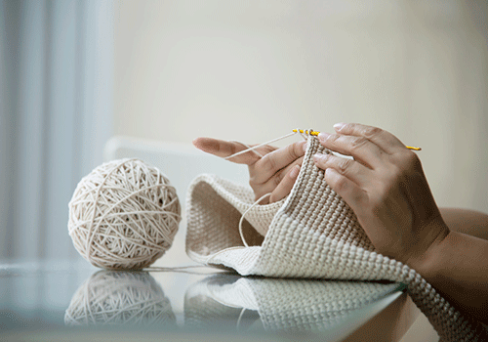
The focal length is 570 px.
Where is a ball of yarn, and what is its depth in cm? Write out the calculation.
Position in the image: (123, 215)
Opposite edges: (80, 253), (166, 178)
Size in the image = sqrt((166 - 80)**2 + (253 - 178)**2) = 114 px
True size ~ 10.3 cm
Distance = focal length * true size / size in the image = 570 * 10.3 / 114 = 51.5 cm
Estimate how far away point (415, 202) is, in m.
0.44
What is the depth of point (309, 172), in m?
0.45
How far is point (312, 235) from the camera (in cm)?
41.6
